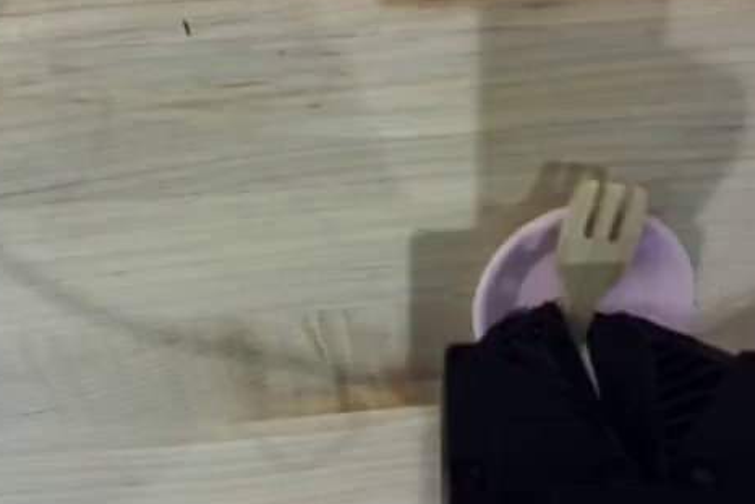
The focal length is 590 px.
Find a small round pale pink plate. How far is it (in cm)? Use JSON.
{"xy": [655, 292], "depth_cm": 21.9}
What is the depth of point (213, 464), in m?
0.237
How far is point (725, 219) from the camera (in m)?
0.212
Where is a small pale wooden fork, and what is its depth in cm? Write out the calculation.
Location: (603, 219)
Endpoints: (558, 244), (626, 267)
Size in the image = √((626 - 558)² + (267 - 244)²) = 72 px
Actual size ≈ 2.4 cm
Depth = focal length · actual size / size in the image = 590 · 2.4 / 72 = 19.7 cm
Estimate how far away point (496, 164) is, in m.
0.197
